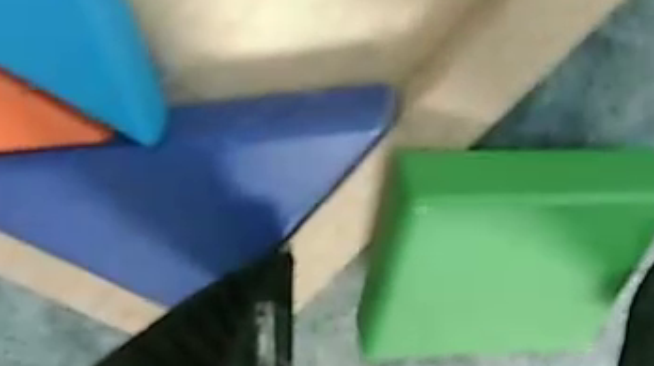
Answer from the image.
In Hebrew reading order, which of the green square at 506,252 or the dark blue triangle at 164,218 would be read first?
The green square
Seen from the camera, does reaching the green square at 506,252 from its right put the hand between the dark blue triangle at 164,218 and the green square at 506,252?
No
